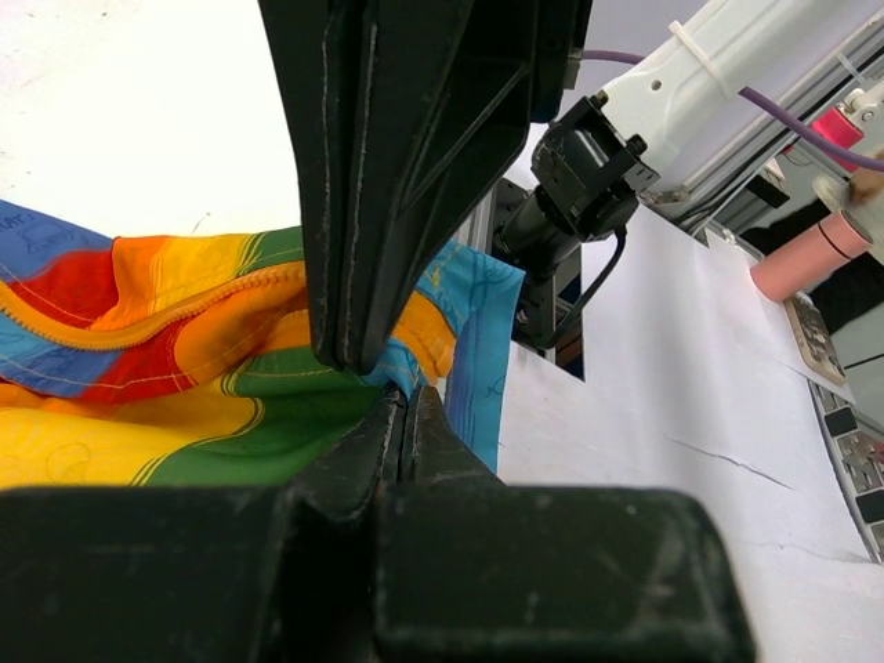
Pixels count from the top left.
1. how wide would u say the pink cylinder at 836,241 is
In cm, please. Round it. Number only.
7
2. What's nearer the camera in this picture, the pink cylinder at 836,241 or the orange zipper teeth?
orange zipper teeth
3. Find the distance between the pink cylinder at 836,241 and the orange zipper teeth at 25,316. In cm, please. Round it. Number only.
86
